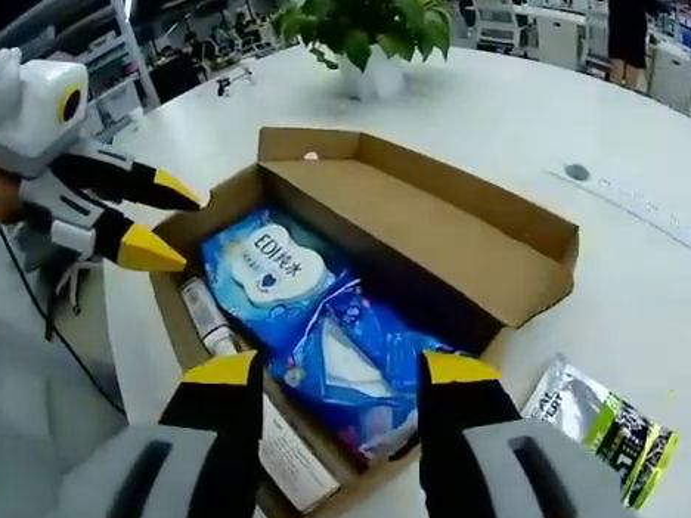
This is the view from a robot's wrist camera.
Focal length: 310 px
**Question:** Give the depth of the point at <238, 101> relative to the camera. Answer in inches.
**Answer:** 33.3 in.

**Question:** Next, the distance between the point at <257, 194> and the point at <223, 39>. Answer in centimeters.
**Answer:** 652.8 cm.

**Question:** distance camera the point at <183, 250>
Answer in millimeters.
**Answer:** 306 mm.

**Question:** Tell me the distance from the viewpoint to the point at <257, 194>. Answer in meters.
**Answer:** 0.335 m.

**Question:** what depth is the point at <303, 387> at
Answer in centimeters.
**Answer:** 18.3 cm.

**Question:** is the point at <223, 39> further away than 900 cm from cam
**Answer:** Nope.

